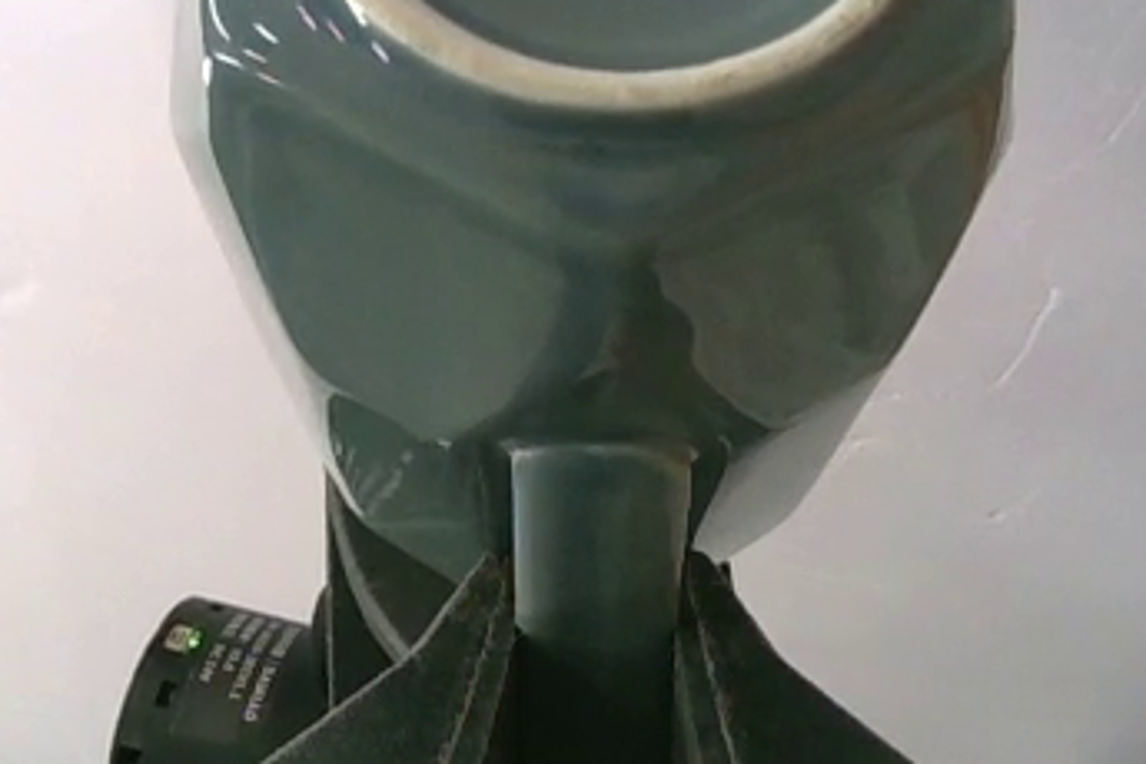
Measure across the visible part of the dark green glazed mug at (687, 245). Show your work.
Real span ≈ 5.6 cm
Opposite edges: (230, 245), (955, 245)
Span in pixels = 955 − 230 = 725 px
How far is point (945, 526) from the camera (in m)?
0.690
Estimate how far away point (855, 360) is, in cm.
10.5
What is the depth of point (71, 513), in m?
0.740
